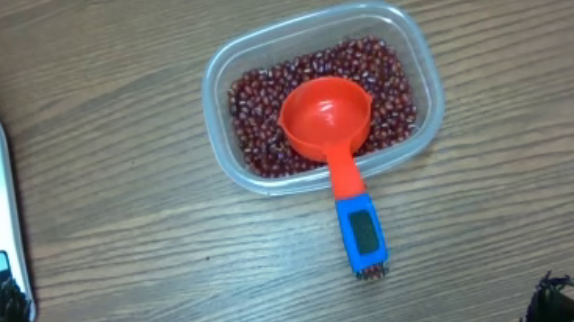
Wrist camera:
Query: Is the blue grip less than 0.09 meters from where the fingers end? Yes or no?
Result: no
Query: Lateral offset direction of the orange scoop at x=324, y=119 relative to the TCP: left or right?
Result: right
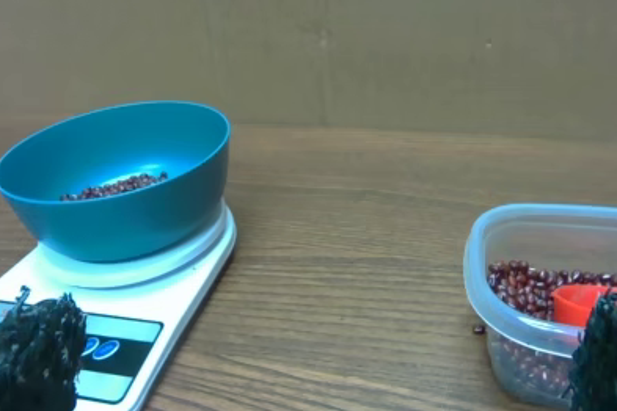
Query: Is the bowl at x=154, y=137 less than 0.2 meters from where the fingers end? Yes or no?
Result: no
